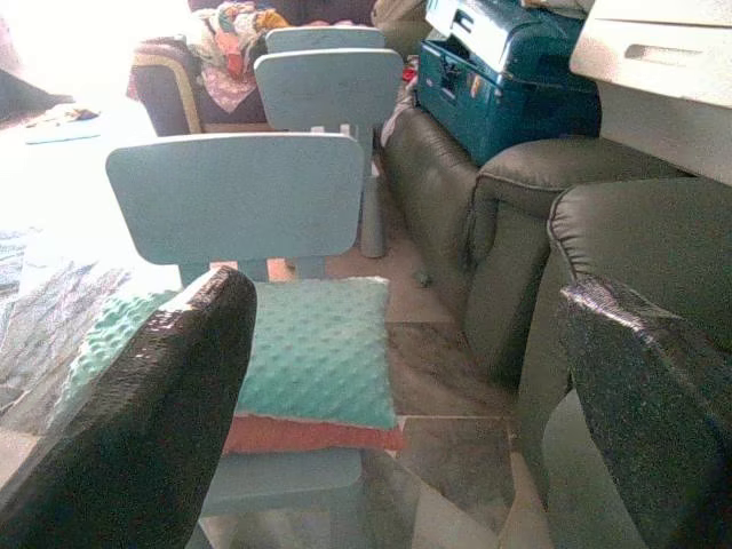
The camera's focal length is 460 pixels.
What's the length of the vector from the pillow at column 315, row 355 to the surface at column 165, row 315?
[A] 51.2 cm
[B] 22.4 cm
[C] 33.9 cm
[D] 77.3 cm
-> [A]
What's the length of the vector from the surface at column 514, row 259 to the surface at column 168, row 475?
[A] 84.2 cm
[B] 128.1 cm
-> [A]
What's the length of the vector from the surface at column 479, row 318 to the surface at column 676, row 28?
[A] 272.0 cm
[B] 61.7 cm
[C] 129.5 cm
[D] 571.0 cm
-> [B]
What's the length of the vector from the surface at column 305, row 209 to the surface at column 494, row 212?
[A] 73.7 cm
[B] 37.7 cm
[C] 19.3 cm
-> [B]
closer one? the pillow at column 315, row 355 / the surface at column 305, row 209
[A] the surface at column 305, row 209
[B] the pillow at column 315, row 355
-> [B]
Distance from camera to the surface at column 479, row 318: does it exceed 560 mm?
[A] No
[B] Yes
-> [B]
